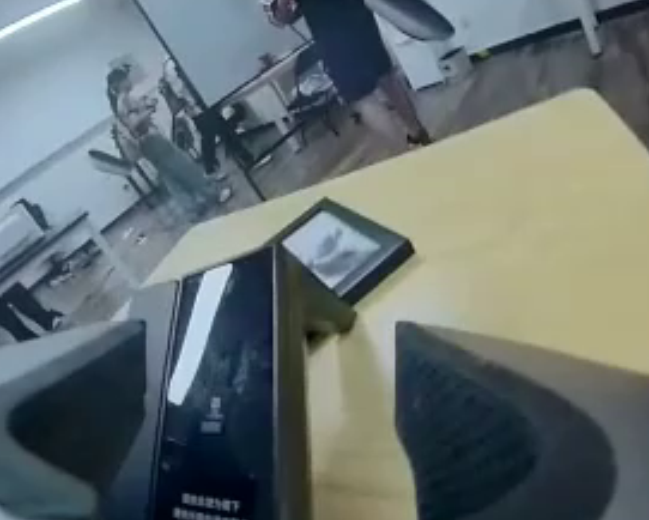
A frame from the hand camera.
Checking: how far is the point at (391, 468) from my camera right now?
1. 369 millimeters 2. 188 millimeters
2

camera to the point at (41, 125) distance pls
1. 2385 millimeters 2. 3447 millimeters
2

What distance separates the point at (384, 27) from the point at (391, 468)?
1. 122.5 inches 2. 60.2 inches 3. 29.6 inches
1

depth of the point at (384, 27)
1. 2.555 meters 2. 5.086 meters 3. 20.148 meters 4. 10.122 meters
1

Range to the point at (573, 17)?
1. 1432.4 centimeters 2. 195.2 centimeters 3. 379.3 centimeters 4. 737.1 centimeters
2

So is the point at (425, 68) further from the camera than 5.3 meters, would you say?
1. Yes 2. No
2

